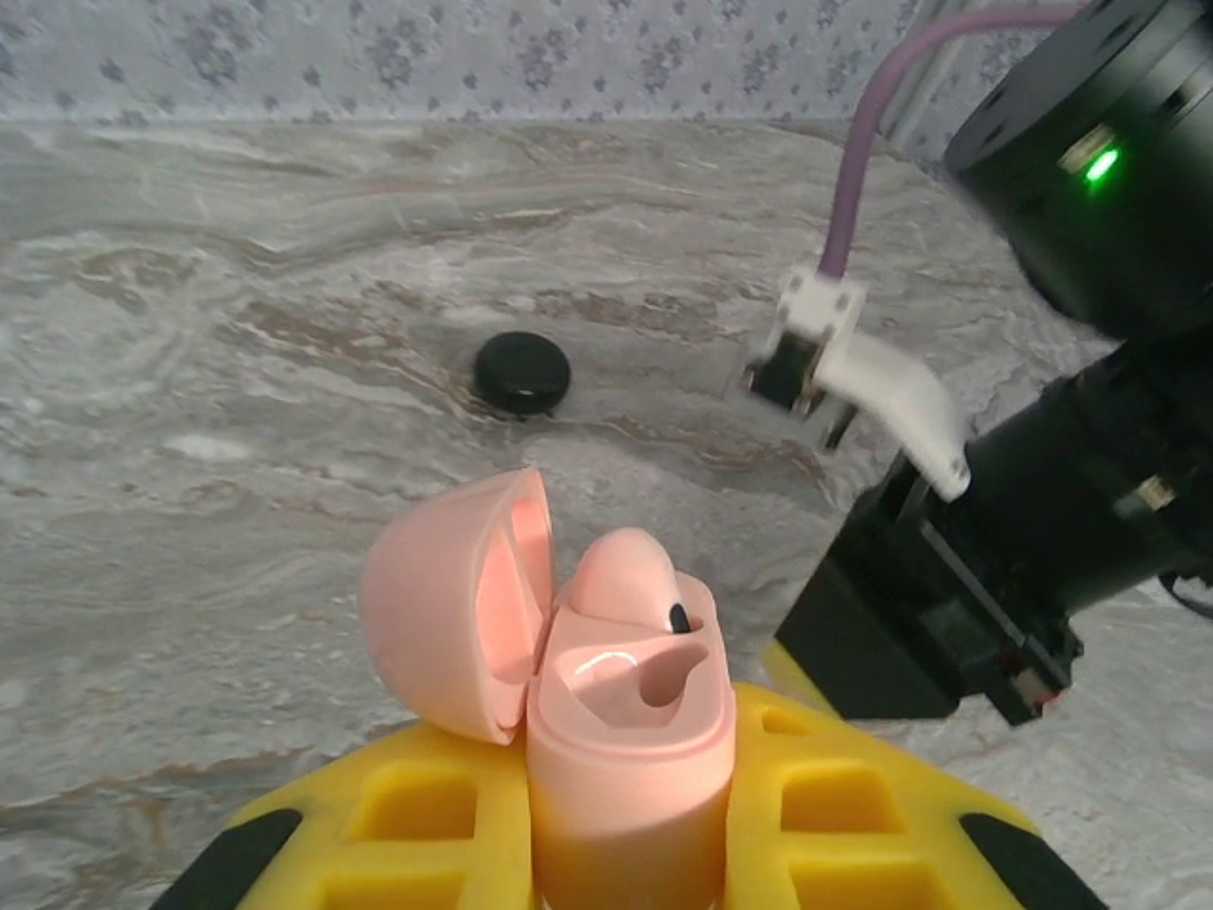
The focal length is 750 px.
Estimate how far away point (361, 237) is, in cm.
43.1
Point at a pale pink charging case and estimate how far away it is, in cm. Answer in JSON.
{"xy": [624, 757], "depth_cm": 6.3}
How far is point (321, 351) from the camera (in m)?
0.368
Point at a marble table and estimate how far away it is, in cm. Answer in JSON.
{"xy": [228, 380], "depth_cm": 34.1}
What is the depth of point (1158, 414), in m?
0.181
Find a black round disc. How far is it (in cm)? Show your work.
Location: (524, 370)
Edges: (472, 374), (569, 374)
Size in the image = 569 - 472 = 97 px
Actual size ≈ 4.8 cm
Depth = focal length × actual size / size in the image = 750 × 4.8 / 97 = 37.1 cm
